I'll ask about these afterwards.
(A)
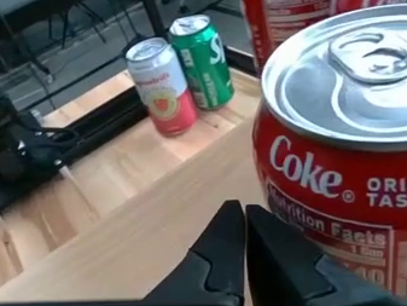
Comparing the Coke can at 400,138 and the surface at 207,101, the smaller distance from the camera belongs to the Coke can at 400,138.
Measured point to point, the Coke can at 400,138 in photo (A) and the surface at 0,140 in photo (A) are 21.3 inches apart.
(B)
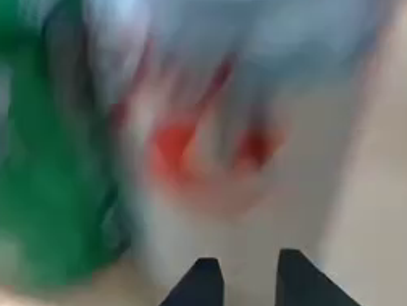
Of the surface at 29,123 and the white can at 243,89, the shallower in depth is the white can at 243,89.
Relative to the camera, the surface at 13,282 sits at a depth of 6.6 inches.
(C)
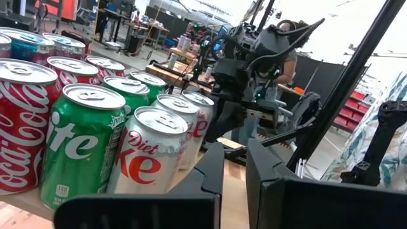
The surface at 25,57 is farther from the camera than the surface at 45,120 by 1.6 inches.
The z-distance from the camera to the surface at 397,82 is 86.3 inches.
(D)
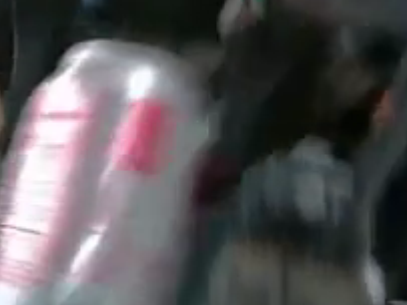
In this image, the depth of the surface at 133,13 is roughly 11.0 inches.
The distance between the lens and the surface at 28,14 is 10.2 inches.
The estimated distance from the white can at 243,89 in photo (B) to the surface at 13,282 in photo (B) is 4.6 inches.
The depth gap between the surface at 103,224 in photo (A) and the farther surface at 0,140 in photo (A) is 10.5 inches.
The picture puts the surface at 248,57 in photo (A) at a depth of 24.8 inches.
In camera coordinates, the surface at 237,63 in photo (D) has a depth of 10.1 inches.
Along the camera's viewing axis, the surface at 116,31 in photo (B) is 3.8 inches out.
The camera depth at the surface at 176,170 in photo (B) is 4.2 inches.
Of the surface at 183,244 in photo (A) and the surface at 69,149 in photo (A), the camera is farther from the surface at 69,149 in photo (A).
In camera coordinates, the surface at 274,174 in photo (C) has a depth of 2.7 inches.
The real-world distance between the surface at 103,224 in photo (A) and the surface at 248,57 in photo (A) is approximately 17.6 inches.
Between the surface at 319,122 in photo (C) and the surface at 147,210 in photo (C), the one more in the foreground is the surface at 147,210 in photo (C).
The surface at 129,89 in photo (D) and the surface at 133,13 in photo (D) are 3.4 inches apart.
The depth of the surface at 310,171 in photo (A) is 3.2 inches.
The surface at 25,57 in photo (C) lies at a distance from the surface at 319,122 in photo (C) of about 29.2 inches.
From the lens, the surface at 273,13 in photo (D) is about 10.2 inches away.
